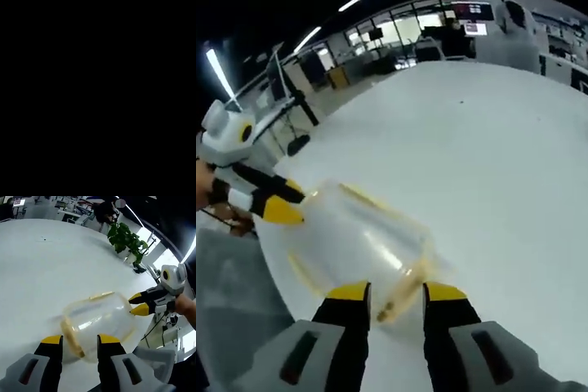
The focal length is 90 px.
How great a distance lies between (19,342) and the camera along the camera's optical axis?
9.6cm

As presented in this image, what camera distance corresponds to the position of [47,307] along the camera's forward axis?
174mm

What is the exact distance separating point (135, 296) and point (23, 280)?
318mm

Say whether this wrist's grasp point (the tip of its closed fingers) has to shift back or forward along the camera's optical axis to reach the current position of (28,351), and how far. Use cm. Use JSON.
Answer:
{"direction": "back", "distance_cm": 2.4}

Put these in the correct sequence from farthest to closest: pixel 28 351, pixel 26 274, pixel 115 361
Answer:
pixel 26 274 → pixel 28 351 → pixel 115 361

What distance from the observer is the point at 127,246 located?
579mm

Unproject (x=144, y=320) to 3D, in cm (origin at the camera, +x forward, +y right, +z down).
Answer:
(39.0, 24.9, 13.5)

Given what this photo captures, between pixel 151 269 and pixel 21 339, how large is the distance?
343.4cm

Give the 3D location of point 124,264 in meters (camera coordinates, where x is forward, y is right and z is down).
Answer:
(0.666, 0.228, -0.242)

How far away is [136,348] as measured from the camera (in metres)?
0.270

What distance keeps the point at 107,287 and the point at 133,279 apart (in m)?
0.322

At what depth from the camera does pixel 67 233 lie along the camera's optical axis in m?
0.466

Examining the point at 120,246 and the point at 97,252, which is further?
the point at 120,246

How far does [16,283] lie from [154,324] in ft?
10.710

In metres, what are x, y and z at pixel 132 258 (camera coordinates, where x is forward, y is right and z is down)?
(0.633, 0.293, -0.286)

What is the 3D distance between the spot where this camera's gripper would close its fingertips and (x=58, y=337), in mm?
42

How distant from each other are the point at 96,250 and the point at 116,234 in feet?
0.816

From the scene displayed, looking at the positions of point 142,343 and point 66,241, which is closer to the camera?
point 66,241

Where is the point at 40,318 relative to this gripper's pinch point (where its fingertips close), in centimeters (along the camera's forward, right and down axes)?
(2.9, -9.9, 0.2)

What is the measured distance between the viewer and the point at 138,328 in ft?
1.068

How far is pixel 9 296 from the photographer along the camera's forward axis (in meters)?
0.123

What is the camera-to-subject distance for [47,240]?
0.307 m

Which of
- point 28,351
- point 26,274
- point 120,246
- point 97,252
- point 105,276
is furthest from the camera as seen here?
point 120,246

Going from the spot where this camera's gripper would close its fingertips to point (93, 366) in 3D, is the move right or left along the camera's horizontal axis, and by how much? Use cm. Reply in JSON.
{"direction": "right", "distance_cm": 2.0}

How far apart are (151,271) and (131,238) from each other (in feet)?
8.667

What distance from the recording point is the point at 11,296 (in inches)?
4.93

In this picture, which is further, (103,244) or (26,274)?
(103,244)
